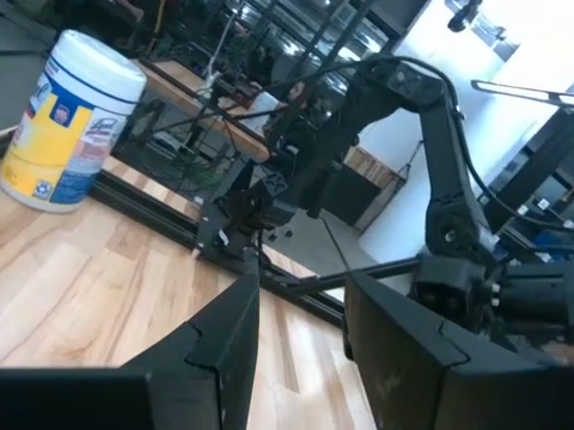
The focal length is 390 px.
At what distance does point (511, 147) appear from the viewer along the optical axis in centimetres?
448.5

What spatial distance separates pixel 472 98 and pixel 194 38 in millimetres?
3139

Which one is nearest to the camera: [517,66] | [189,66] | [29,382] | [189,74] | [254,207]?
[29,382]

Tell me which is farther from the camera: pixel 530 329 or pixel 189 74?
pixel 189 74

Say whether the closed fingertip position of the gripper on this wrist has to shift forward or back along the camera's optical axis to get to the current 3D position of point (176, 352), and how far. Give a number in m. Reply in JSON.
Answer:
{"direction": "back", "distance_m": 0.049}

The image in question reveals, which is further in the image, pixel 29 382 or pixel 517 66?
pixel 517 66

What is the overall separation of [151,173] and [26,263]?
7.053ft

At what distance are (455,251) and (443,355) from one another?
382mm

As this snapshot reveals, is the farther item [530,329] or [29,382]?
[530,329]

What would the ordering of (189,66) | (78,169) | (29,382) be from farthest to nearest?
(189,66) > (78,169) > (29,382)

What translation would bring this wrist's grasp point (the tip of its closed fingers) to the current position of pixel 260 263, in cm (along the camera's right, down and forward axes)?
(-5.5, 6.7, 59.0)

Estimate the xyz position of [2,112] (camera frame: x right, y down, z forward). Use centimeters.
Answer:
(-175.6, -63.2, 230.9)

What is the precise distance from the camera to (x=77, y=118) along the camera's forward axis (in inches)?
17.35

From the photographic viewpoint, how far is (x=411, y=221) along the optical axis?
15.363 ft

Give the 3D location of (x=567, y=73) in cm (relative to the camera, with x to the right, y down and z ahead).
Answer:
(260.2, -131.6, 368.1)

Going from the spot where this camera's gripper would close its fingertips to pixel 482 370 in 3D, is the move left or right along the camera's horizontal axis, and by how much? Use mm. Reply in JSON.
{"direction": "right", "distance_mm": 22}

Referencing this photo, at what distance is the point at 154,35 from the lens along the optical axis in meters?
3.674

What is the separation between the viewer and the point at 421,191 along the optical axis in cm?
469.9

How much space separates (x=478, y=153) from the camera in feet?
15.028

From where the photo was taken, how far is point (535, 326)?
1.185 feet

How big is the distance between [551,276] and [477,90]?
15.513ft

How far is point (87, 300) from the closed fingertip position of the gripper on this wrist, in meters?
0.383

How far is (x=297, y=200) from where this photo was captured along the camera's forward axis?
61.6 centimetres

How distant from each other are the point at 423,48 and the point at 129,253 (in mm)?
4739

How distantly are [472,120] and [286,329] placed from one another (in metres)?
4.632

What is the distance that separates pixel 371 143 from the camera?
4.956 meters

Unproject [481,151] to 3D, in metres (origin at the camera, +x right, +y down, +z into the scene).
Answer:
(2.247, -0.740, 4.563)
